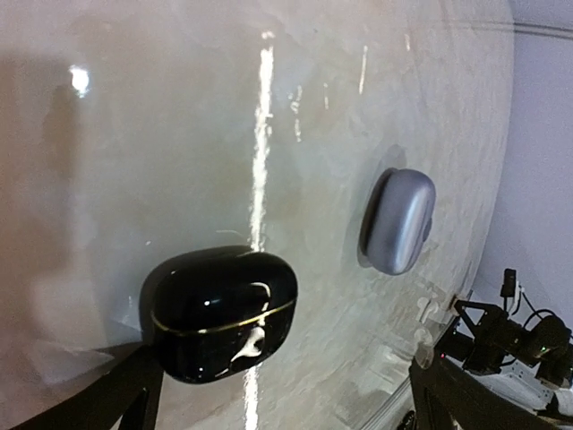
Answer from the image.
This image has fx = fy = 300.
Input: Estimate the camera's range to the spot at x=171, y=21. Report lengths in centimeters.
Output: 7 centimetres
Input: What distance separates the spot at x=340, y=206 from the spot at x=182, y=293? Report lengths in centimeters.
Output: 9 centimetres
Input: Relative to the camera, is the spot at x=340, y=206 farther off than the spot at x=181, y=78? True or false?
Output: true
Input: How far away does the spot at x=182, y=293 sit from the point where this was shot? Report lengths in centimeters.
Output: 8 centimetres
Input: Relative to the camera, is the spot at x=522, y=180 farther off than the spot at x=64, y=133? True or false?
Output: true
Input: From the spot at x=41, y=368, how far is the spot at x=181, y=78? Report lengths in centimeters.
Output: 10 centimetres
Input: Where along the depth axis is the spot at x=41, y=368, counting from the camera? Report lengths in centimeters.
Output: 7 centimetres
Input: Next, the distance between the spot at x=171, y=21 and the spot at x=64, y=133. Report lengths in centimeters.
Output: 4 centimetres
